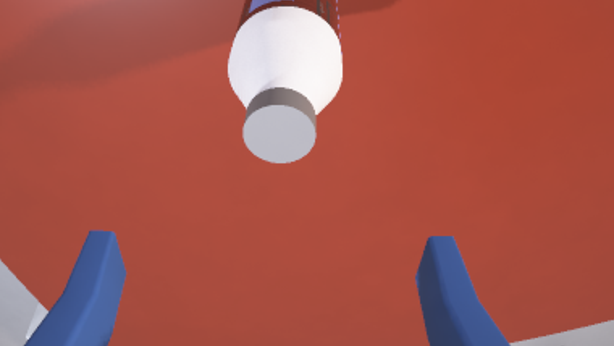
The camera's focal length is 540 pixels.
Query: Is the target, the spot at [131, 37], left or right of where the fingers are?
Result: Left
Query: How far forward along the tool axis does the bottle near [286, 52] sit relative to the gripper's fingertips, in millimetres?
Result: 115 millimetres
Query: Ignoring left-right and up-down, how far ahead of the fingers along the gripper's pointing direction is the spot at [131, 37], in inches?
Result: 10.0 inches
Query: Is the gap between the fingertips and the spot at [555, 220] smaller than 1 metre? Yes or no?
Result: Yes
